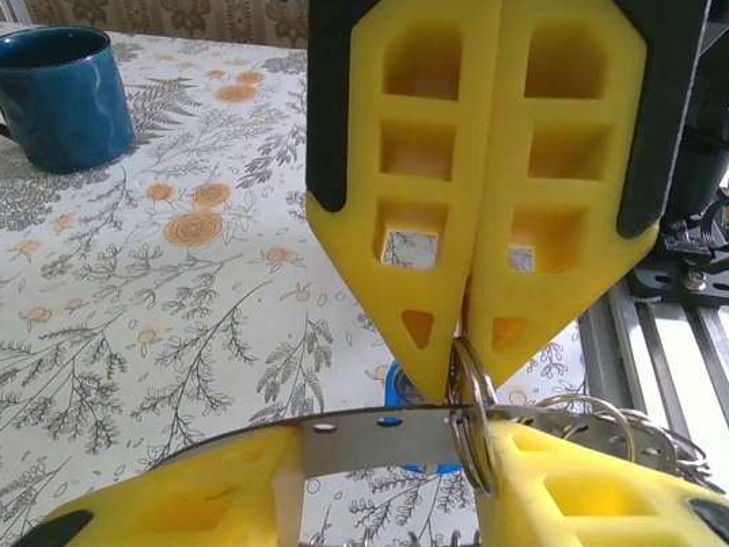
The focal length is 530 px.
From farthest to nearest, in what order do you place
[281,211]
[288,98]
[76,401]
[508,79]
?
1. [288,98]
2. [281,211]
3. [76,401]
4. [508,79]

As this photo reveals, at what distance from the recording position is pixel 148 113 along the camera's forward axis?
0.49m

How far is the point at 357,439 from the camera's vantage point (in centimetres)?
9.3

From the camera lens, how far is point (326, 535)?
0.724 feet

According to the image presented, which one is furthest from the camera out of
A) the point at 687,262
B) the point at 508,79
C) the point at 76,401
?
the point at 687,262

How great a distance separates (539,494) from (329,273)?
0.902 ft

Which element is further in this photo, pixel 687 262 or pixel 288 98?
pixel 288 98

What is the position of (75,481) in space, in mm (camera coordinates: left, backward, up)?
(126, -236, -91)

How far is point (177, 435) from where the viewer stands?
253 millimetres

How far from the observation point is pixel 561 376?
280 mm

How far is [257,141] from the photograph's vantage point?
0.46 meters

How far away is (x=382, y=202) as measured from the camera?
78mm

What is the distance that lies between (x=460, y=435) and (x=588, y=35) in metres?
0.06

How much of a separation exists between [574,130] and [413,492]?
0.20 meters

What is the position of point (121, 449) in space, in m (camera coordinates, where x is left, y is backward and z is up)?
(0.111, -0.247, -0.081)

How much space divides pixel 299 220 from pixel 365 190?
0.30 m

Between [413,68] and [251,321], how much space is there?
9.72 inches

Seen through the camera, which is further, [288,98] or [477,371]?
[288,98]

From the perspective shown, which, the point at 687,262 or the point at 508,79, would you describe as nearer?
the point at 508,79

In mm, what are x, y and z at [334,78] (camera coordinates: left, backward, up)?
(4, -73, 27)

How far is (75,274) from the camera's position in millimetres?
331

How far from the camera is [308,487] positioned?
23.5cm

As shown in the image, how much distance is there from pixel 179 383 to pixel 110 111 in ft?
0.80
